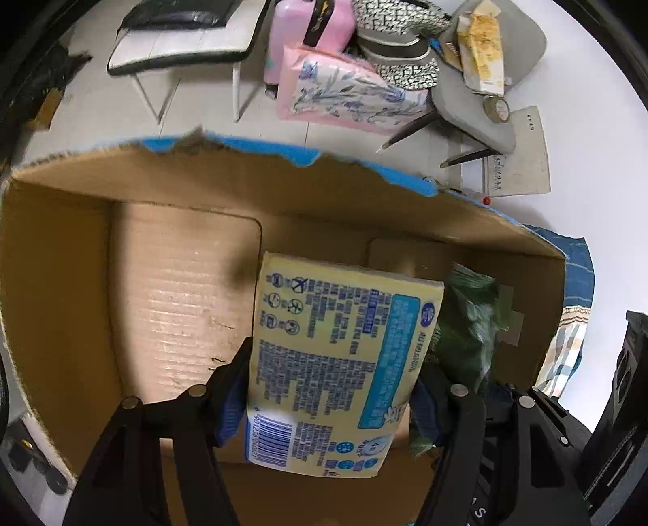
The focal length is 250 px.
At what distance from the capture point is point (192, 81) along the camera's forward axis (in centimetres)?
63.6

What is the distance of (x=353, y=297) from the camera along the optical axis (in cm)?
8.5

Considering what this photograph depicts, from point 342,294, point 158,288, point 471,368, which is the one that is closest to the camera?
point 342,294

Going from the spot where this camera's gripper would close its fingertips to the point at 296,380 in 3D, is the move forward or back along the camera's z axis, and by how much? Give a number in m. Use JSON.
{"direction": "back", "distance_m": 0.042}

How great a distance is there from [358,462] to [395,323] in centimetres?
7.3

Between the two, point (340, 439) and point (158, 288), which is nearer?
point (340, 439)

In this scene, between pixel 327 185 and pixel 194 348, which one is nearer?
pixel 327 185

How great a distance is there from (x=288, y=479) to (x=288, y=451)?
0.463 feet

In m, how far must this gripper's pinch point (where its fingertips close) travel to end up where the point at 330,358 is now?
0.045

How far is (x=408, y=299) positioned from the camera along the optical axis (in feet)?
0.277

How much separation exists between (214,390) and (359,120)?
0.932 m

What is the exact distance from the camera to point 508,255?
175 mm

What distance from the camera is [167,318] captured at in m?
0.149

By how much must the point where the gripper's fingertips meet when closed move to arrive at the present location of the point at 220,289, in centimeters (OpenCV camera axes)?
(-7.2, -2.5, 2.8)

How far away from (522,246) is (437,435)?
0.440ft

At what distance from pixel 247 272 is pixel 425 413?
13.6cm

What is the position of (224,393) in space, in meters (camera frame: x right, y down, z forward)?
(-0.037, 0.043, 0.077)

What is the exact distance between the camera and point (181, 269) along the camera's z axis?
14.8 cm

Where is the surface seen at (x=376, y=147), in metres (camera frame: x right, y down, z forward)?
(0.199, -0.505, 0.879)

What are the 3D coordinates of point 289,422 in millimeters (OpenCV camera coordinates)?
(-16, 61, 90)

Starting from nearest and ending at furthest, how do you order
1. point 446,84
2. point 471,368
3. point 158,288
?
1. point 471,368
2. point 158,288
3. point 446,84

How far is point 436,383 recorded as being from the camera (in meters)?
0.084

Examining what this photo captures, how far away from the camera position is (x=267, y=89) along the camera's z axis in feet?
2.285

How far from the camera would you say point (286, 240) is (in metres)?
0.167

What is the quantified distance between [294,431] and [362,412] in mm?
31

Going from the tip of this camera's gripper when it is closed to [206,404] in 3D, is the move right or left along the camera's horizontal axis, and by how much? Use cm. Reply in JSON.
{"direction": "left", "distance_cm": 4.2}
